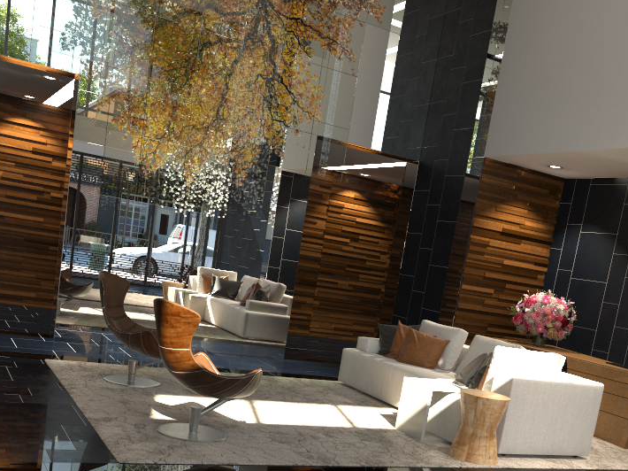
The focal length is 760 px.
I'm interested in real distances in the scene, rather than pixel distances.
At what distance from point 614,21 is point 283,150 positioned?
3.51 metres

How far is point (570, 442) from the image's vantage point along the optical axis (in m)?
6.18

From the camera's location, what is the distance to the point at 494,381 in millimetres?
6045

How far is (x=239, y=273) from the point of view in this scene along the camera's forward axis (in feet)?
30.9

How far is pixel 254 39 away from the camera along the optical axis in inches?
332

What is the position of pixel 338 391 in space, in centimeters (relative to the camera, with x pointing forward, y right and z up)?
(782, 25, -161)

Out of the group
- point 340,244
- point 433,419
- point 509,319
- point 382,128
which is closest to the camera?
point 433,419

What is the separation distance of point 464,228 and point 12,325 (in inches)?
215

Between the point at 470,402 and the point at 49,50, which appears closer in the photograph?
the point at 470,402

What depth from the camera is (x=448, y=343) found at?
769cm

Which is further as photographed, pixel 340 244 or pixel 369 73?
pixel 340 244

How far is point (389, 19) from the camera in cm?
912

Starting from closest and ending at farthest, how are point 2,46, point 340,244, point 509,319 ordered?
point 2,46
point 509,319
point 340,244

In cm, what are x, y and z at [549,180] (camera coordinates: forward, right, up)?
(969, 293, 67)

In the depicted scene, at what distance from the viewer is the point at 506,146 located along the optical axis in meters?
8.92

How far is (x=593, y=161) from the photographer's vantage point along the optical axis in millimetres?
8326

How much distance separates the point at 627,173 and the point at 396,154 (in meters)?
2.93

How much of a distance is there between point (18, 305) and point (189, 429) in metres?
6.71

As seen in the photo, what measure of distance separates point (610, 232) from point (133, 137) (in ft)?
18.1

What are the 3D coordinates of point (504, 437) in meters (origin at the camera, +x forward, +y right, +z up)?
(5.85, 1.52, -1.59)

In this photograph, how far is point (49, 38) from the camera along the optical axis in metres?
8.45

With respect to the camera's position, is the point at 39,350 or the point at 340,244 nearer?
the point at 39,350

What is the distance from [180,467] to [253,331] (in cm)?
518
